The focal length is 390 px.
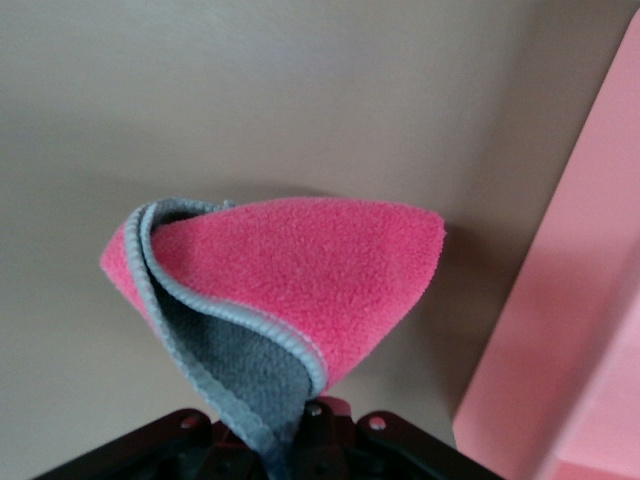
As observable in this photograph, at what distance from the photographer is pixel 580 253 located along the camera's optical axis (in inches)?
7.63

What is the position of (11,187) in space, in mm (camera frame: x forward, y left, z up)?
(243, 197, 34)

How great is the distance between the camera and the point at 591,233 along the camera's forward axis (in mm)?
190

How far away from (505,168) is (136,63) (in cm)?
22.5

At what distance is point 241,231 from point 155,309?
44mm

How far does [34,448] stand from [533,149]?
1.375ft

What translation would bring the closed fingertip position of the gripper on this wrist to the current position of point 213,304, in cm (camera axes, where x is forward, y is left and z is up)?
(-3.5, 2.5, 3.9)

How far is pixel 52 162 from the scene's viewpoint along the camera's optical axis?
0.782 ft

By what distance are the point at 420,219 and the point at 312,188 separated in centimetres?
7.9

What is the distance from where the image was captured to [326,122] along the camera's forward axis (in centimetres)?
22.7

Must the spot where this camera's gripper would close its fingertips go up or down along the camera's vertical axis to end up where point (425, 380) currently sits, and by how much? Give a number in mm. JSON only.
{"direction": "down", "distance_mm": 39}

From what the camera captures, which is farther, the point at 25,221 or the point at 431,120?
the point at 25,221

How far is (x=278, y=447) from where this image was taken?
4.23 inches

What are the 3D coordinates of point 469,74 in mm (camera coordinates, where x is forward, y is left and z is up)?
(217, -83, 95)

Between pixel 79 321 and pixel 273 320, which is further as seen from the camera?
pixel 79 321

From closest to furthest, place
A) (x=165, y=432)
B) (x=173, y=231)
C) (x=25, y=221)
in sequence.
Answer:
(x=165, y=432), (x=173, y=231), (x=25, y=221)

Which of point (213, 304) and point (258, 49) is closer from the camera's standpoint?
point (213, 304)

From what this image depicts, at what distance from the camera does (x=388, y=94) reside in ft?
0.73

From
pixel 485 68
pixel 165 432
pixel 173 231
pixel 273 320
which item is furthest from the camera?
pixel 485 68

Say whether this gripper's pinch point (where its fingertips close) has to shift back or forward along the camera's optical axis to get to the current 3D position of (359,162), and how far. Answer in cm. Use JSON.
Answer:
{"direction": "forward", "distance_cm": 6.9}

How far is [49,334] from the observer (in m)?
0.27

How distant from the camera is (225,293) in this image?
13.2 centimetres

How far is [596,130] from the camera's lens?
20.8 cm

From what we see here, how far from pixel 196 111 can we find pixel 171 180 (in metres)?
0.04

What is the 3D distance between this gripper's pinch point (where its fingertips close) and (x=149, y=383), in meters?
0.17

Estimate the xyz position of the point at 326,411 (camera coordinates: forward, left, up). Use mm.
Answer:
(118, -1, -52)

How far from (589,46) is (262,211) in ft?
0.66
